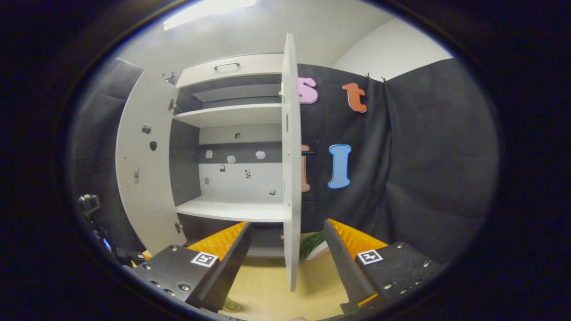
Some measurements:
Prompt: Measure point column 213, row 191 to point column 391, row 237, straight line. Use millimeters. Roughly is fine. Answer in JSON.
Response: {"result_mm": 1303}

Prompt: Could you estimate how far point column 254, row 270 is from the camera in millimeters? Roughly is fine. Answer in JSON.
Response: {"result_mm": 483}

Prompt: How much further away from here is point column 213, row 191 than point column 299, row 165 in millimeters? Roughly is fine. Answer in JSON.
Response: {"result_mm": 499}

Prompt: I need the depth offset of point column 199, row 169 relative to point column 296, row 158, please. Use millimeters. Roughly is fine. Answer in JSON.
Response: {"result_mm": 488}

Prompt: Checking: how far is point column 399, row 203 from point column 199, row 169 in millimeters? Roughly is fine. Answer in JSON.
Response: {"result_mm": 1301}

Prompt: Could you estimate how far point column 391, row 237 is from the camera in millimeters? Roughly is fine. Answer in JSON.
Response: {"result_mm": 732}

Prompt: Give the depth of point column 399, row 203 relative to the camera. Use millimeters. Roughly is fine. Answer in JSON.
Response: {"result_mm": 735}

